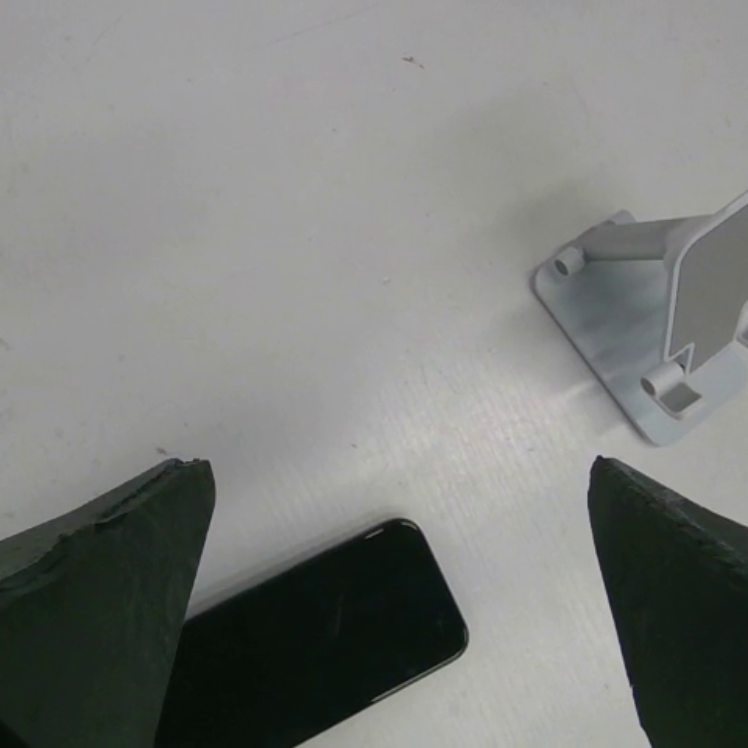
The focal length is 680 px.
Horizontally, the phone at pixel <346, 627> is offset from the gripper to the left.
Along the gripper's pointing direction, the phone at pixel <346, 627> lies ahead of the fingertips by 0.027 meters.
